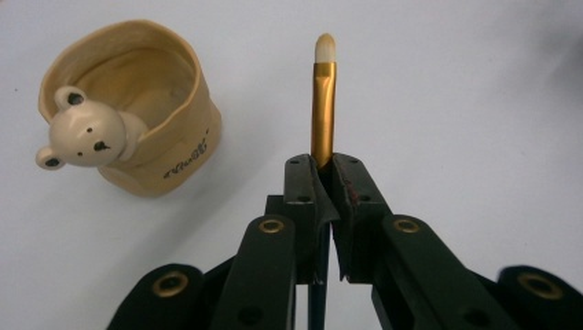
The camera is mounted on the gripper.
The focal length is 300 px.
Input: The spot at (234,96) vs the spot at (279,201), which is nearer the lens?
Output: the spot at (279,201)
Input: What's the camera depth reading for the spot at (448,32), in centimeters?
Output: approx. 27.3 cm
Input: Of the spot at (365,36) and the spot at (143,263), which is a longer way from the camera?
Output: the spot at (365,36)
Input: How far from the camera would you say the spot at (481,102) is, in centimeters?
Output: approx. 25.6 cm
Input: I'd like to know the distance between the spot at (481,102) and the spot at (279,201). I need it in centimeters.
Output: approx. 24.7 cm
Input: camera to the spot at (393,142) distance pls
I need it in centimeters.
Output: approx. 23.7 cm
